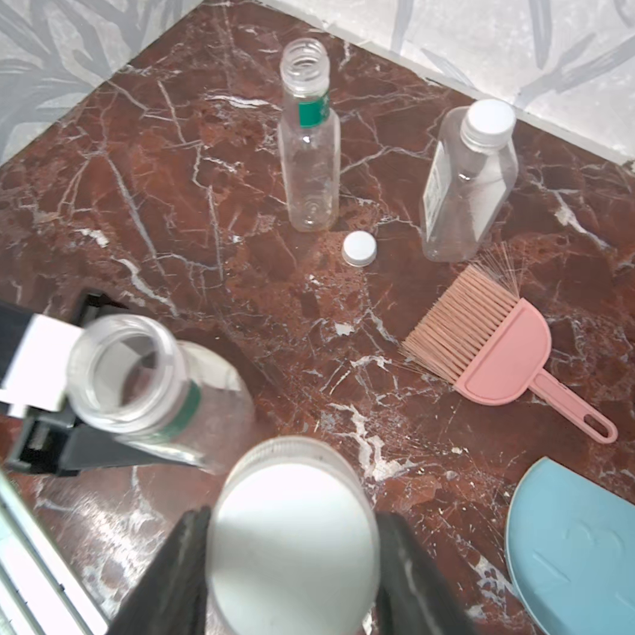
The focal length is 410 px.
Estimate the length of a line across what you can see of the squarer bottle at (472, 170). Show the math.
Actual size ≈ 16.4 cm
Opposite edges: (450, 262), (491, 99)
Apparent size = √((491 - 450)² + (262 - 99)²) = 168 px
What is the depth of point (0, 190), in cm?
58.7
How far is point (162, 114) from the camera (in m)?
0.615
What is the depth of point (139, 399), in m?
0.153
